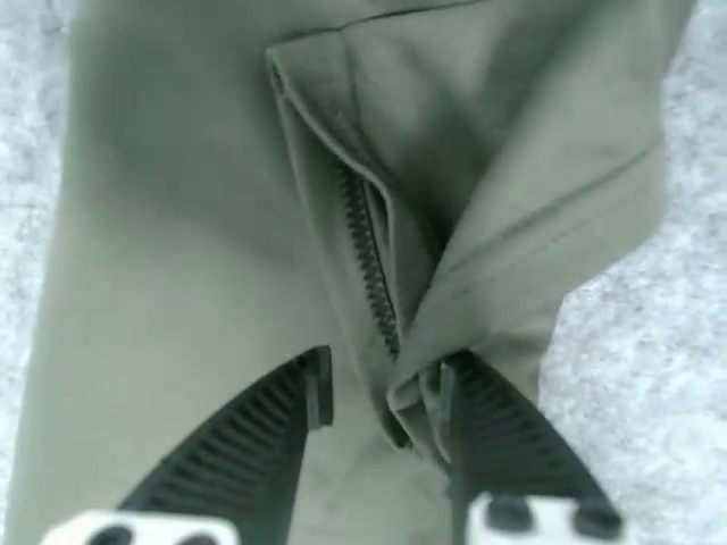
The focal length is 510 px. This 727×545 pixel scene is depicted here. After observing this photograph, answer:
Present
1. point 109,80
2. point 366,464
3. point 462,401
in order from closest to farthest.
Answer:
point 462,401 → point 109,80 → point 366,464

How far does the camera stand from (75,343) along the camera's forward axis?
0.158 m

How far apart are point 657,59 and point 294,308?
0.367ft

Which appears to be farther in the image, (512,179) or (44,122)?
(44,122)

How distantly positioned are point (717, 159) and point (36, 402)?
8.70 inches

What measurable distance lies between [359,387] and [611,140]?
9.4 cm

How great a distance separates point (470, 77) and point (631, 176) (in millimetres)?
47

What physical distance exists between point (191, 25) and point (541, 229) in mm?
100

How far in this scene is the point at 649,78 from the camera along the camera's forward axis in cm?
12.2

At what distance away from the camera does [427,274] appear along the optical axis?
0.138 metres

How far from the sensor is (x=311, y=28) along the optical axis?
128 mm

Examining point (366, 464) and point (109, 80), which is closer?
point (109, 80)

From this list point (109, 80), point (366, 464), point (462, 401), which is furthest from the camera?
point (366, 464)

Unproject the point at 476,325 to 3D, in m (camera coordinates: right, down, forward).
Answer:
(0.031, 0.014, 0.136)

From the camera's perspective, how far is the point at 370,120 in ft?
0.437

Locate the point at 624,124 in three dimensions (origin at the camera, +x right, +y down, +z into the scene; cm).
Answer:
(6.3, -3.6, 12.3)

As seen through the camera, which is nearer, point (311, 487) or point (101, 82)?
point (101, 82)

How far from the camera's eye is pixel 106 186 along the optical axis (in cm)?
14.0

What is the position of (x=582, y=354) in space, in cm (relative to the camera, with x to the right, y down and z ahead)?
(6.9, 2.5, 16.1)

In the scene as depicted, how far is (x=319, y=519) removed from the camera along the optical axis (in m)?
0.165

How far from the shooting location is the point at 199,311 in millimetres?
151

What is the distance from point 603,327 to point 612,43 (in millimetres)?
82

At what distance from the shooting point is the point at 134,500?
0.269 ft
